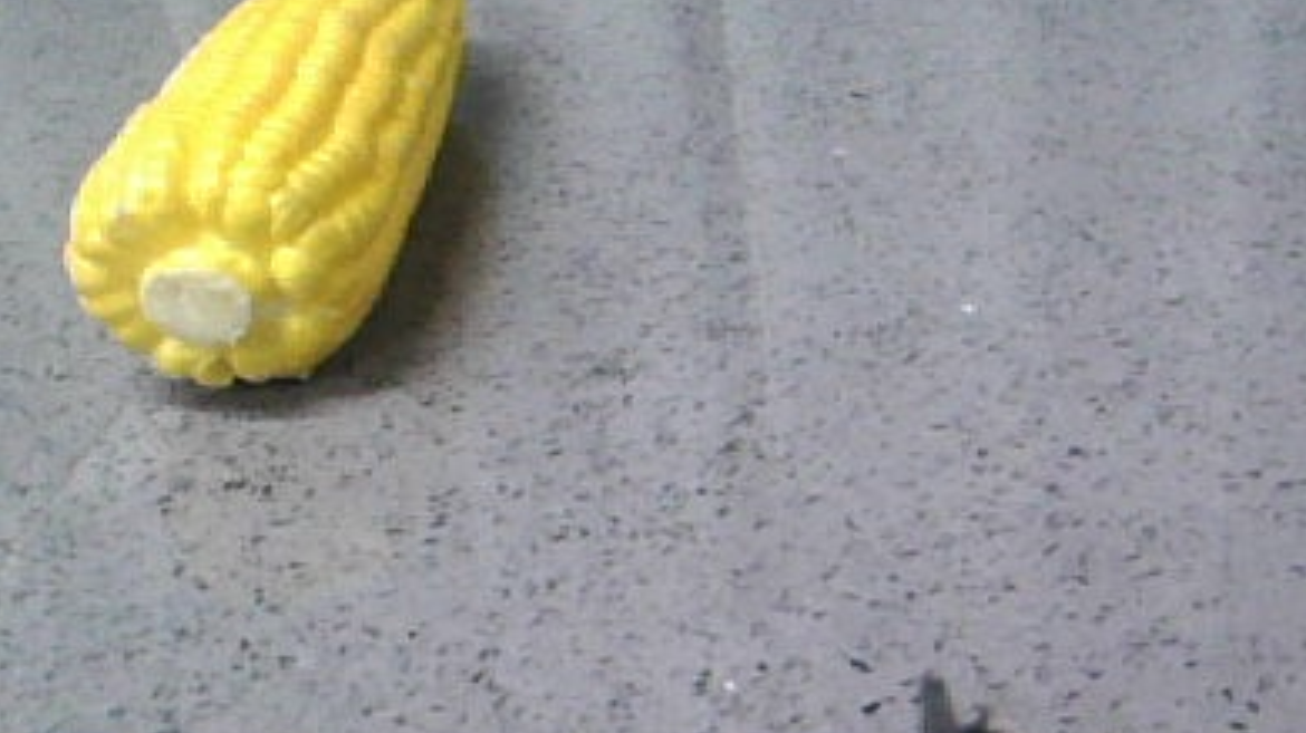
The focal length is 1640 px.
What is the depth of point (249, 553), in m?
0.251
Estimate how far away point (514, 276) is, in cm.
32.5
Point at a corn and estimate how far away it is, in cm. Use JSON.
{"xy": [242, 219], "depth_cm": 26.7}
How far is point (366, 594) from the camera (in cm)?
24.1
